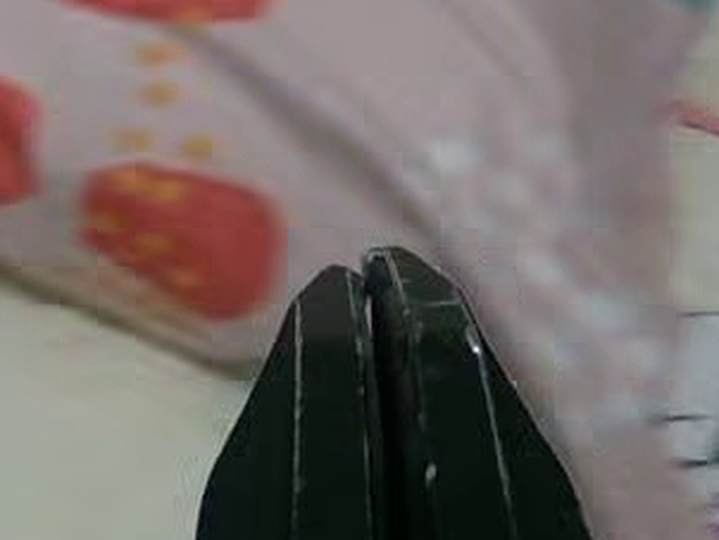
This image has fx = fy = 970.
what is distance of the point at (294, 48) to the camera 0.325 metres.
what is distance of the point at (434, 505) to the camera 0.071 metres.
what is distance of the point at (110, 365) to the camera 0.377 metres.
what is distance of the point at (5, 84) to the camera 0.321 metres.
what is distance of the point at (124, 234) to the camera 0.329 metres.
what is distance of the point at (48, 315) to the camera 0.385 metres.
